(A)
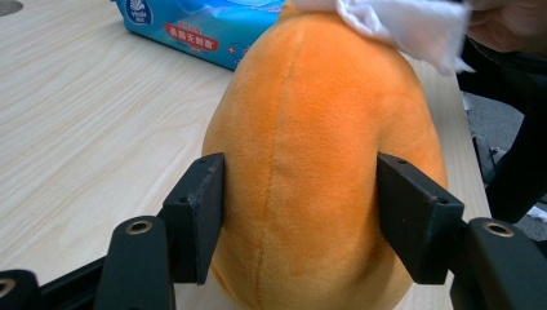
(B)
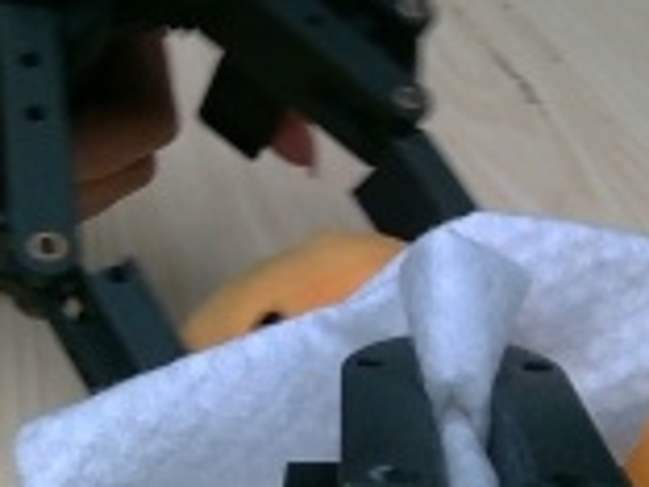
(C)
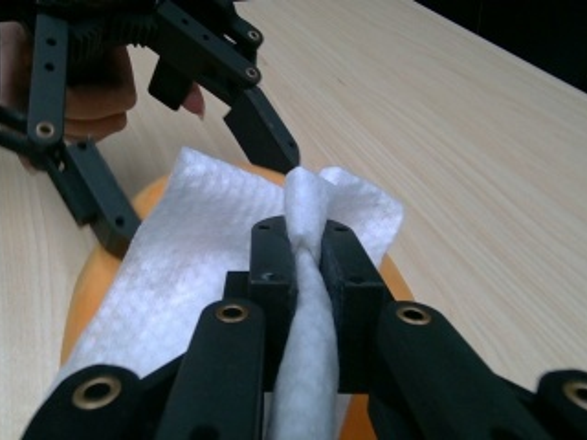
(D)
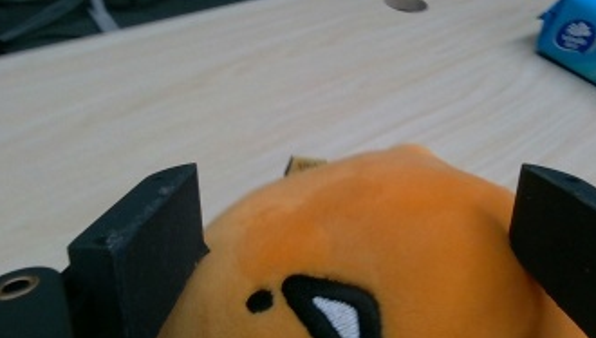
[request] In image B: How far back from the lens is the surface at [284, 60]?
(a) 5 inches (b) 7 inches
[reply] b
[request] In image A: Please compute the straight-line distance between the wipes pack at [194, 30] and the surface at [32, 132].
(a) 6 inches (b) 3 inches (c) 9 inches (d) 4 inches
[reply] a
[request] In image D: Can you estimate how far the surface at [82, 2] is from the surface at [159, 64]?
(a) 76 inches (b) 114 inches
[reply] a
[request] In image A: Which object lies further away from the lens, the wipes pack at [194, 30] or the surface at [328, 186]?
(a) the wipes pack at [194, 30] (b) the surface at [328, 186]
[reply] a
